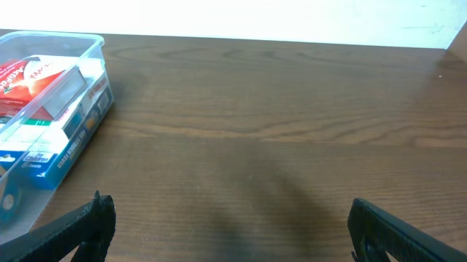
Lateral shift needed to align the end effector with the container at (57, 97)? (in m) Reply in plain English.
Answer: 0.189 m left, roughly.
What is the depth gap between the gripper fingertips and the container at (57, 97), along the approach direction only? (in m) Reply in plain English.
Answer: Approx. 0.171 m.
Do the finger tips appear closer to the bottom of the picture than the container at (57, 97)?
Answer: Yes.
